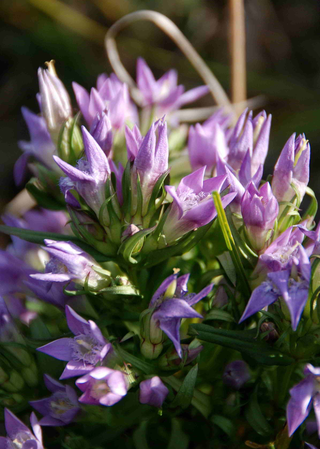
is the flower bud at (54, 99) behind the violet gentian flower at (149, 163) depth-wise
Reply YES or NO.
Answer: YES
What distance separates the green leaf at (240, 343) from the camera?
Answer: ~165 mm
Would the spot at (80, 302) be more than 100 mm from the camera in this shot? Reply YES or NO.
Answer: YES
does the spot at (289, 193) exceed 300 mm in distance from the camera
Reply YES or NO.
Answer: NO
